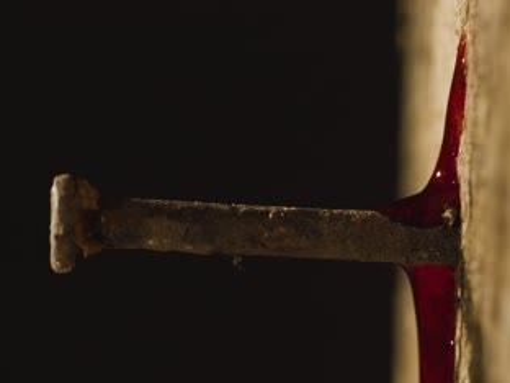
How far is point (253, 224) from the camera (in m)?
0.236
